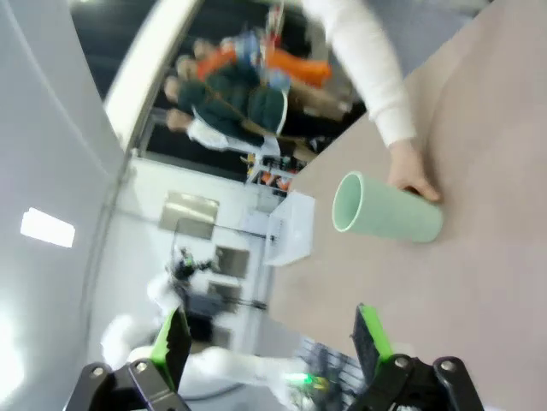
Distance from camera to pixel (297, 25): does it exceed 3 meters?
Yes.
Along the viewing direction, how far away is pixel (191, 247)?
422.7 centimeters.
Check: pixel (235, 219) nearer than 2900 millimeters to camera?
No.
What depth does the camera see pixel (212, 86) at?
205.3 centimeters.
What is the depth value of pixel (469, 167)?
39.9 centimeters.
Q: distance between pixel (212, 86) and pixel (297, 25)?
407.4 centimeters.
